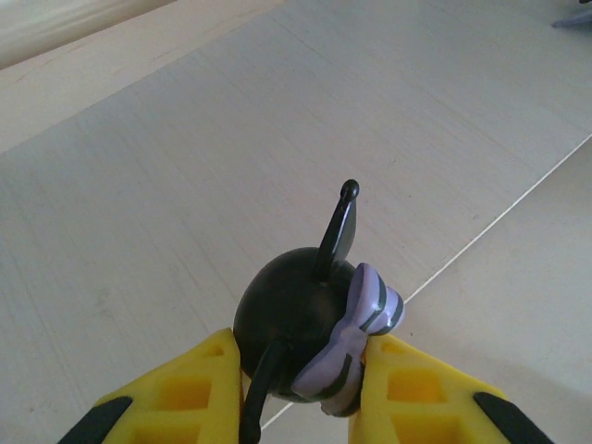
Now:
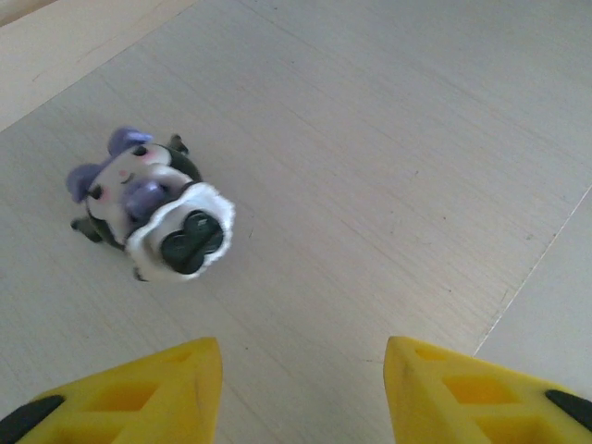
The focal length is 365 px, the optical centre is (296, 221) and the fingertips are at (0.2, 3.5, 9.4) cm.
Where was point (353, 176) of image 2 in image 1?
[345, 158]
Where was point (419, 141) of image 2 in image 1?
[401, 139]
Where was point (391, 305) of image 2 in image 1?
[357, 252]
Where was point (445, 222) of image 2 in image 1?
[409, 199]
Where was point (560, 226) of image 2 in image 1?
[502, 212]
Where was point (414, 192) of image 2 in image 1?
[390, 175]
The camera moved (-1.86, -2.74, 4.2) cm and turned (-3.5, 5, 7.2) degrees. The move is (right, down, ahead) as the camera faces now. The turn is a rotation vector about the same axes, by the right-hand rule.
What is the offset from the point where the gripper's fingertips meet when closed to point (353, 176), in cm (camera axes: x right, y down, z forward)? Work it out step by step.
Same point in image 1: (345, 158)
Lens distortion: small
Without the rotation = (345, 158) rotated by (3.5, -5, -7.2) degrees = (304, 132)
Parallax in x = 304 - 353 = -49 px
Pixels from centre = 304 - 296 = 8 px
Depth = (focal length × move right - pixels from centre × move ahead) / parallax = (365 × (-1.86) - 8 × 4.2) / (-49) = (-678.9 - 33.6) / (-49) = -712.5 / (-49) = 14.5 cm
Right of the camera = (x - centre x) × depth / focal length = (353 - 296) × 14.5 / 365 = 2.3 cm
Down from the camera = (y - centre y) × depth / focal length = (176 - 221) × 14.5 / 365 = -1.8 cm
From the fingertips = (right, down, depth) - fingertips = (2.3, -1.8, 14.5) - (0.2, 3.5, 9.4) = (2.1, -5.3, 5.1) cm
Between the fingers? no
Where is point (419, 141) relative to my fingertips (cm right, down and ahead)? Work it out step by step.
Same point in image 1: (401, 139)
Lens distortion: small
Without the rotation = (401, 139) rotated by (3.5, -5, -7.2) degrees = (356, 107)
Parallax in x = 356 - 419 = -63 px
Pixels from centre = 356 - 296 = 60 px
Depth = (focal length × move right - pixels from centre × move ahead) / parallax = (365 × (-1.86) - 60 × 4.2) / (-63) = (-678.9 - 252) / (-63) = -930.9 / (-63) = 14.8 cm
Right of the camera = (x - centre x) × depth / focal length = (419 - 296) × 14.8 / 365 = 5.0 cm
Down from the camera = (y - centre y) × depth / focal length = (141 - 221) × 14.8 / 365 = -3.2 cm
From the fingertips = (right, down, depth) - fingertips = (5.0, -3.2, 14.8) - (0.2, 3.5, 9.4) = (4.8, -6.7, 5.4) cm
Between the fingers? no
